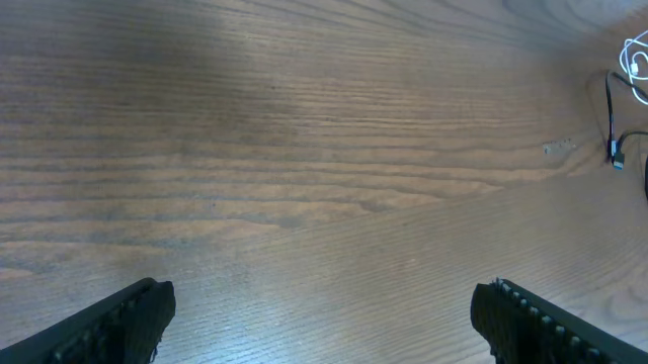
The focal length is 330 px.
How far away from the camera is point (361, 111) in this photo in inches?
12.78

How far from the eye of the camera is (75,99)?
0.221 m

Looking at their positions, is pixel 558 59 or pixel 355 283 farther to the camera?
pixel 558 59

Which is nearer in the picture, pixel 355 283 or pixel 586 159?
pixel 355 283

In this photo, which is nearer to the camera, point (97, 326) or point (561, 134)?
point (97, 326)

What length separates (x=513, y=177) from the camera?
1.357 feet

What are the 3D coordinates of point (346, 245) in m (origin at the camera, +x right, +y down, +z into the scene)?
(0.018, 0.056, 0.295)

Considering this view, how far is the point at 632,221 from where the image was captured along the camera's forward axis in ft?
1.745

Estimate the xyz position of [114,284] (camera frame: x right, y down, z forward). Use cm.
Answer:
(-14.0, 6.8, 21.5)

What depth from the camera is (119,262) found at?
21.9cm

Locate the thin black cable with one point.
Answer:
(611, 118)

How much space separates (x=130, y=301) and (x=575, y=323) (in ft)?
0.331

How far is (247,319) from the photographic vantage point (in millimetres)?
249

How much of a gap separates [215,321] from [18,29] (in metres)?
0.235

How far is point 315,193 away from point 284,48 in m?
0.135

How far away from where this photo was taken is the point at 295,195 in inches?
11.05

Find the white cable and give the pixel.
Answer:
(635, 69)

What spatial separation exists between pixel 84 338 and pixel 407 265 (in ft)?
0.953

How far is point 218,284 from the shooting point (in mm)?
244
